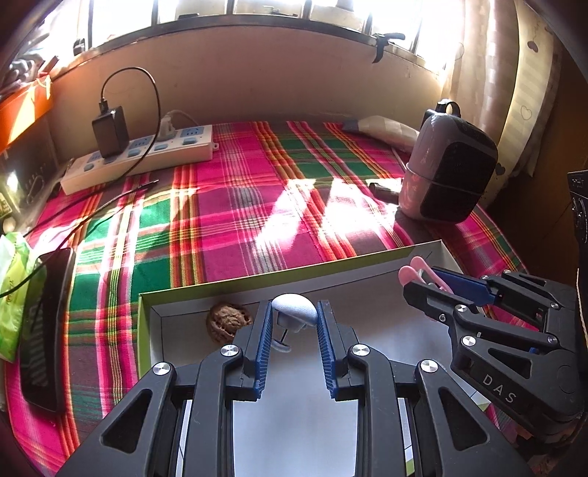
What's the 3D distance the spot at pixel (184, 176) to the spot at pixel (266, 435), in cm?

27.0 cm.

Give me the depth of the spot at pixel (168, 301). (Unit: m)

0.124 m.

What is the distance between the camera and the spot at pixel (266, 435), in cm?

10.2 cm.

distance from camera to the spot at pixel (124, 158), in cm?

22.1 cm.

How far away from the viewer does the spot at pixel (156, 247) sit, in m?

0.174 m.

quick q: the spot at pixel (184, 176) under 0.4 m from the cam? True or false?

True.

